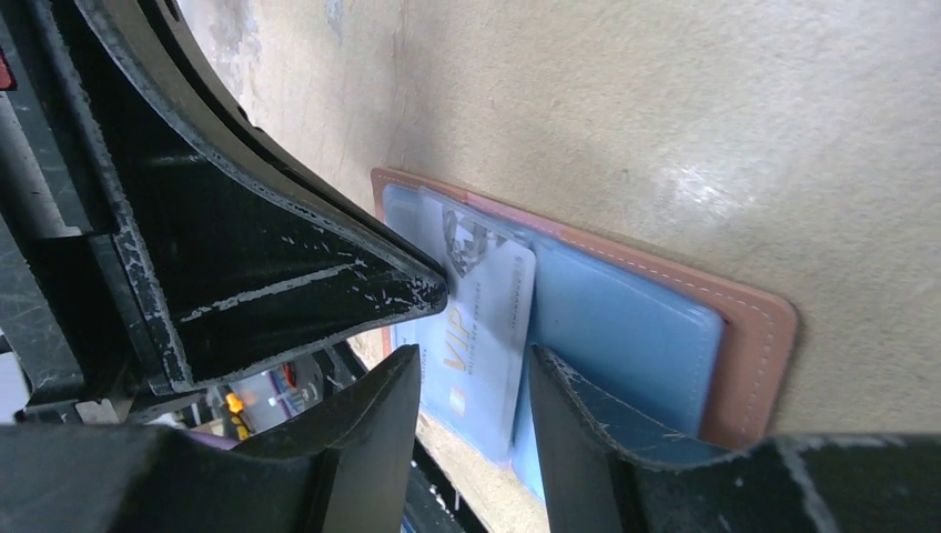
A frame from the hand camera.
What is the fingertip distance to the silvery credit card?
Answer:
2.1 centimetres
